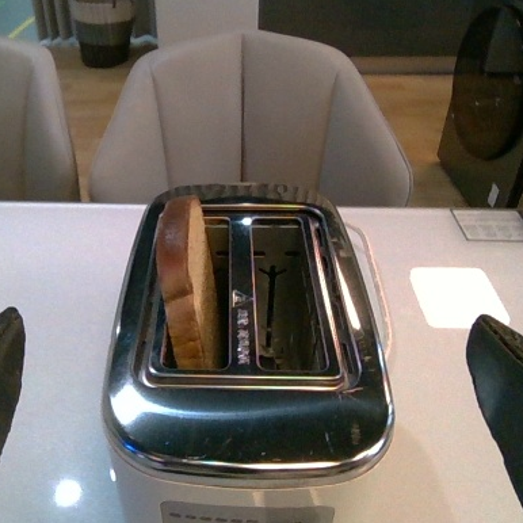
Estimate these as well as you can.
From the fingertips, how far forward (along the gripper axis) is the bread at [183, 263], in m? 0.176 metres
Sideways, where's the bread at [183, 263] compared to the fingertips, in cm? left by 1.8 centimetres
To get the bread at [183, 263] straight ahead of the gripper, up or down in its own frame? down
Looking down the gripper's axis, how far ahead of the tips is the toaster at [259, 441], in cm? 9.2 centimetres
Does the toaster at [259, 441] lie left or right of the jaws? right
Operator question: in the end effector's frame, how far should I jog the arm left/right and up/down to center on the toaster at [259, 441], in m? right by 0.020 metres; down by 0.155 metres
